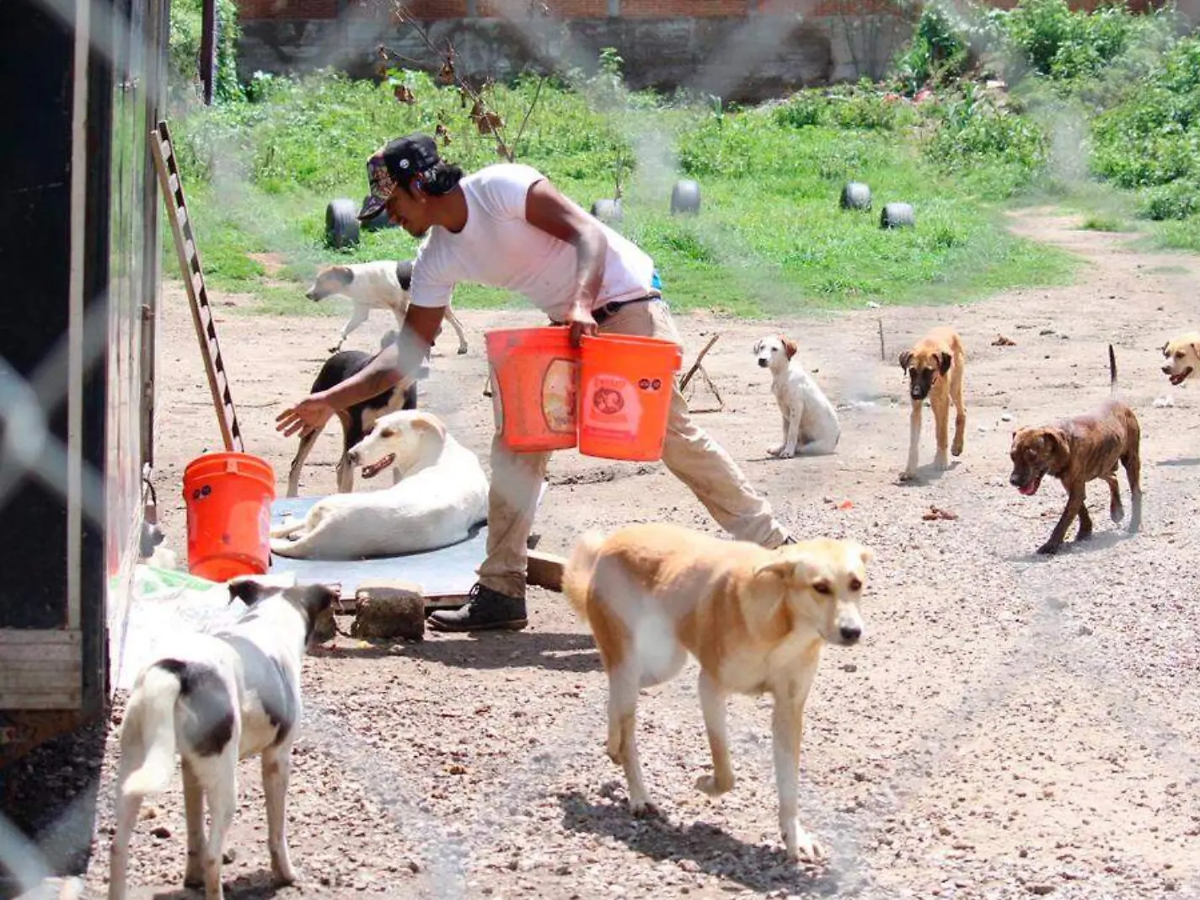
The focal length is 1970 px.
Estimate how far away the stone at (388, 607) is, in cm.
504.3
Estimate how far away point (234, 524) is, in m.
4.660
